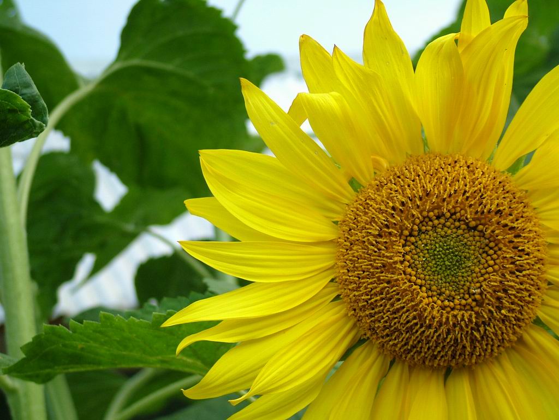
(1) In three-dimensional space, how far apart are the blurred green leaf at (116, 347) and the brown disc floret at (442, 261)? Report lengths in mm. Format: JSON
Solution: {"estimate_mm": 169}
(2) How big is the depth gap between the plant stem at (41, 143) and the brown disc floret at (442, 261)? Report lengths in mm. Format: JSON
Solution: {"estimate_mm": 192}
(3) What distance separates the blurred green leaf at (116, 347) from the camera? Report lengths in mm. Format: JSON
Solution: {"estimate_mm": 515}
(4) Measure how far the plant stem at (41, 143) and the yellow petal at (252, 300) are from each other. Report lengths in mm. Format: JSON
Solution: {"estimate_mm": 264}
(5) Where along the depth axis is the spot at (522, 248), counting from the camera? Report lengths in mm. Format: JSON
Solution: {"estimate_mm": 481}
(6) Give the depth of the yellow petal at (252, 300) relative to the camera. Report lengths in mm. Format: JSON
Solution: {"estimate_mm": 483}
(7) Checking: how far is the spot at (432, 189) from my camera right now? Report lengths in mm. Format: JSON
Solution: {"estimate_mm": 490}
